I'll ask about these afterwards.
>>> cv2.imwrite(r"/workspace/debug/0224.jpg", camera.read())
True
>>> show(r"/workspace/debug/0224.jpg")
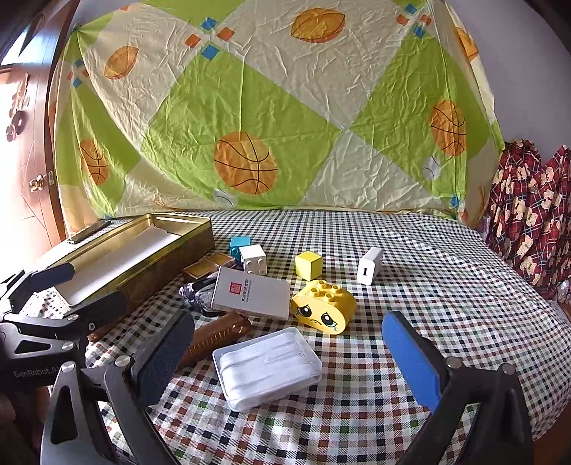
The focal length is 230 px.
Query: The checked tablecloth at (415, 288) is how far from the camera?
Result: The checked tablecloth at (415, 288) sits about 0.272m away.
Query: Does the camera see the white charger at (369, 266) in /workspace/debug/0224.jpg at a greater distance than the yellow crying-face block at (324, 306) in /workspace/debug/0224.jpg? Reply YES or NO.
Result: YES
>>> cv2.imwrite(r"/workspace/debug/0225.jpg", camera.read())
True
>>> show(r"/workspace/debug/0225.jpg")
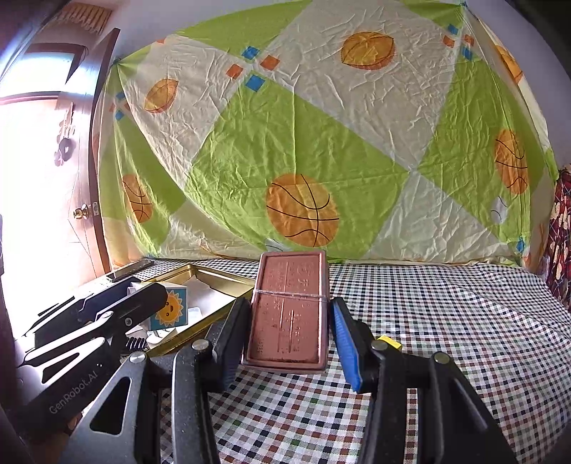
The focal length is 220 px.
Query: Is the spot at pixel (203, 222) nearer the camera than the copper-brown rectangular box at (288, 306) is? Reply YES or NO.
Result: NO
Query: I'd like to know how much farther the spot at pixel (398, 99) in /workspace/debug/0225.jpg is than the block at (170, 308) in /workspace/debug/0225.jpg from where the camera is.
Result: The spot at pixel (398, 99) in /workspace/debug/0225.jpg sits 0.206m further back.
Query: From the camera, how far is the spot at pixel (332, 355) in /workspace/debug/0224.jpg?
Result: Around 0.184m.
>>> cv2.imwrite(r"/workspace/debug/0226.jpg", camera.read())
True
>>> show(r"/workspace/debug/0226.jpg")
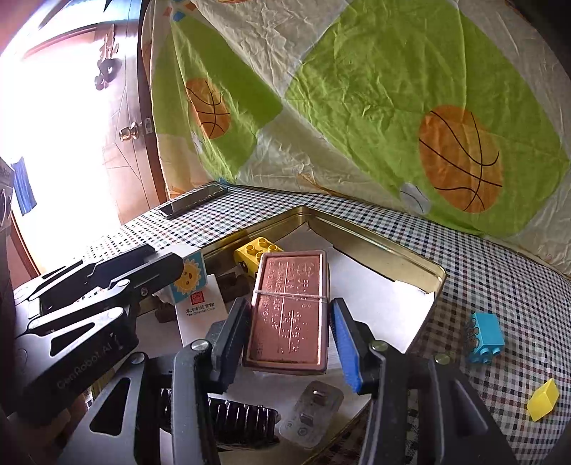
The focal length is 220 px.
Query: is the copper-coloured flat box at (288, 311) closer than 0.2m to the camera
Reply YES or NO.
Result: YES
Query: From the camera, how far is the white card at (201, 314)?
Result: Estimated at 0.154m.
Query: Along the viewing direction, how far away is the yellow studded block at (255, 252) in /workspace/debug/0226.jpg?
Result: Its depth is about 0.214m.
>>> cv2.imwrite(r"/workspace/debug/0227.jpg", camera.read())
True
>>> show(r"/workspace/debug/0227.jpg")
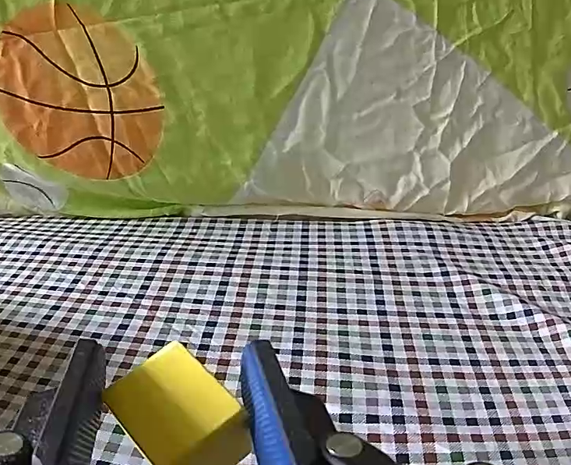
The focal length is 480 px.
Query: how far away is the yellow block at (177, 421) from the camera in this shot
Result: Estimated at 0.100m.
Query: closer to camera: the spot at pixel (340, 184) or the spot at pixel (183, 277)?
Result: Going with the spot at pixel (183, 277).
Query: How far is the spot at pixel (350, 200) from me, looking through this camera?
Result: 0.433m or so.
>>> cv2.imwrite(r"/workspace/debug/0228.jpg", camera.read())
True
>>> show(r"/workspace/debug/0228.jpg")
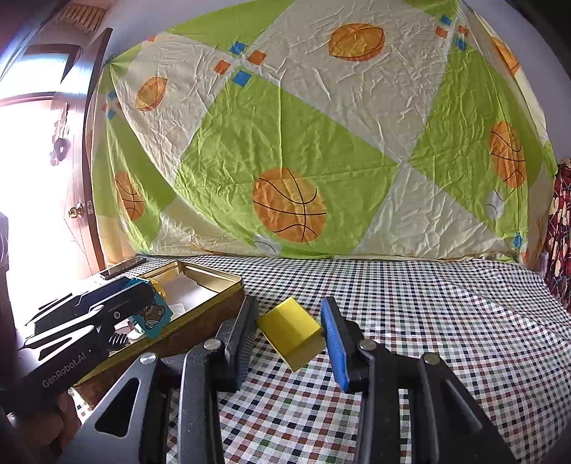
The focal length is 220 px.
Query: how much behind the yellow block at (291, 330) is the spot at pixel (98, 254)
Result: 0.542m farther.
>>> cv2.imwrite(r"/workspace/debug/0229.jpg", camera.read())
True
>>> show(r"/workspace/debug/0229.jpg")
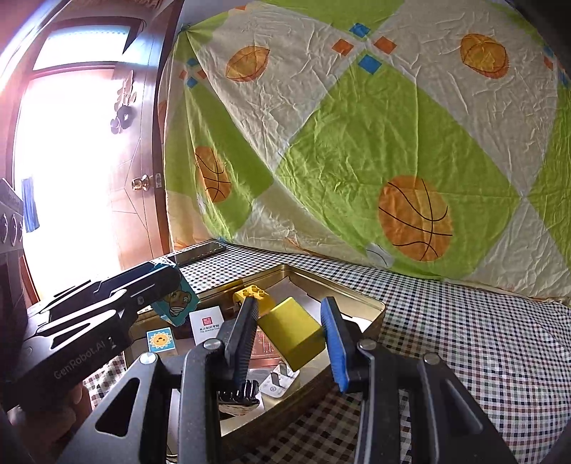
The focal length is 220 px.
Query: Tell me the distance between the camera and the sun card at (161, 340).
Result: It's roughly 0.203m from the lens.
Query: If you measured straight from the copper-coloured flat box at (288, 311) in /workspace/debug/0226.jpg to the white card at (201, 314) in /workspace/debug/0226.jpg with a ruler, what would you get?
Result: ~0.081m
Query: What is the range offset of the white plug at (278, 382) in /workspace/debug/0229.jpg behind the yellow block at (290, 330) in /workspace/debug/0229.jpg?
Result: I'd say 0.046m.
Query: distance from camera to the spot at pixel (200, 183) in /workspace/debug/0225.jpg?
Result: Depth: 0.499m.
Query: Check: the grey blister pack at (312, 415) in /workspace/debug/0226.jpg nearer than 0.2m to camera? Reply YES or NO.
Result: YES
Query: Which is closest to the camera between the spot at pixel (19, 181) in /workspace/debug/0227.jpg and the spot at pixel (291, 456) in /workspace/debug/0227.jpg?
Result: The spot at pixel (291, 456) in /workspace/debug/0227.jpg is in front.
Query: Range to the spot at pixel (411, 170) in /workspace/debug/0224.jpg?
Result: 0.514m, roughly.
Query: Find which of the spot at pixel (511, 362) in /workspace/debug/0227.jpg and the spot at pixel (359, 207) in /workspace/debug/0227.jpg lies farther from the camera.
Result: The spot at pixel (359, 207) in /workspace/debug/0227.jpg is the more distant one.
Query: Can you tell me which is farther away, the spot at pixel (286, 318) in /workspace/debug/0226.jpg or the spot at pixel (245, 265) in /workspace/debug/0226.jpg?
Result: The spot at pixel (245, 265) in /workspace/debug/0226.jpg, by depth.
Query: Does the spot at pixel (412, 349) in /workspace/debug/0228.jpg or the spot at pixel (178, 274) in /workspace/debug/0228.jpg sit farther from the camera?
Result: The spot at pixel (178, 274) in /workspace/debug/0228.jpg, it's more distant.
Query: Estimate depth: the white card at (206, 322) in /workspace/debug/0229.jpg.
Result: Around 0.234m.
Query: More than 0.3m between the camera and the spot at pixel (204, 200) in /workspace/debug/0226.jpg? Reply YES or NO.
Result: YES
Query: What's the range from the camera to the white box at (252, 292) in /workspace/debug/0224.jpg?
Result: The depth is 0.219m.
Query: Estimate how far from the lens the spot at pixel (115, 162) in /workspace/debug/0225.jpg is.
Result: Around 0.556m.
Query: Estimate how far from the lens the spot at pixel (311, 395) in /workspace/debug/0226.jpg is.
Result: The camera is 0.095m from the spot at pixel (311, 395) in /workspace/debug/0226.jpg.
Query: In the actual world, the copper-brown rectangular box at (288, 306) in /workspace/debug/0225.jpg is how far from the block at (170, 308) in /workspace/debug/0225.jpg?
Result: The distance is about 0.088m.
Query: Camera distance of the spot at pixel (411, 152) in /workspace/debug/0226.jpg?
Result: Roughly 0.273m from the viewpoint.
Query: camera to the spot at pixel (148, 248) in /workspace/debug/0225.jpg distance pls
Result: Somewhere near 0.602m.
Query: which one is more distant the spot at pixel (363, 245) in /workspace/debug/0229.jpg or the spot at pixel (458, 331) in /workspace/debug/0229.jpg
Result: the spot at pixel (363, 245) in /workspace/debug/0229.jpg
